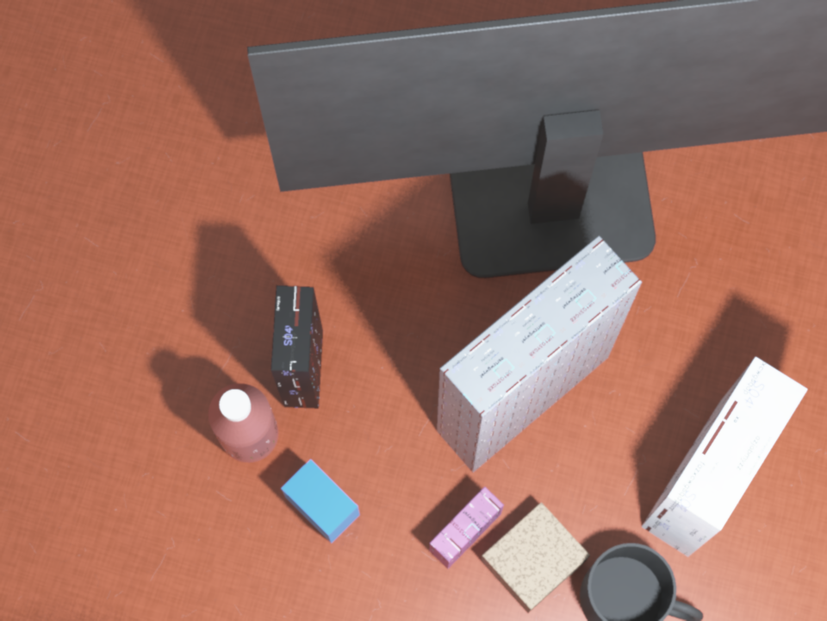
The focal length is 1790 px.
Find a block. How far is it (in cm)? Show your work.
Position in the image: (320, 501)
Endpoints: (294, 475), (346, 526)
Span in the image = √((346 - 294)² + (526 - 475)²) = 73 px
Real span ≈ 7.7 cm
Distance from the camera = focal length · real span / span in the image = 1790 · 7.7 / 73 = 188.8 cm
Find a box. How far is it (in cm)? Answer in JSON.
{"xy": [297, 347], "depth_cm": 178.2}
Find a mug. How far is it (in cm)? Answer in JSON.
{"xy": [632, 587], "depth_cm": 190.0}
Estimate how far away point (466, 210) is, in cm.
200.2
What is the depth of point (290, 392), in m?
1.875
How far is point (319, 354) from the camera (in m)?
1.923
